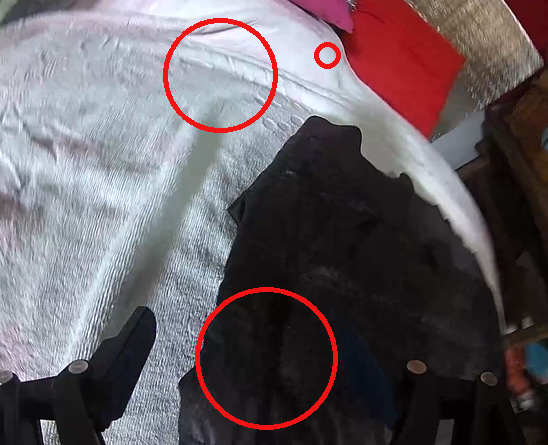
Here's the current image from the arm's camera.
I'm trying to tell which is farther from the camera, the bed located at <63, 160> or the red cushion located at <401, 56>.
the red cushion
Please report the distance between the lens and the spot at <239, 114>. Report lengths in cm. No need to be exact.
29 cm
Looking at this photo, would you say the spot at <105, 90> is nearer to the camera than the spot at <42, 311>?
no
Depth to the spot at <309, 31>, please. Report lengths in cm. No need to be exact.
45 cm
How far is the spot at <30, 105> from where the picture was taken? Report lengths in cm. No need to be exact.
17 cm
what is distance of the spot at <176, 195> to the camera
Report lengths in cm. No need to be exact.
20 cm
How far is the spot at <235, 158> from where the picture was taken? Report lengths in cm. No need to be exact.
25 cm
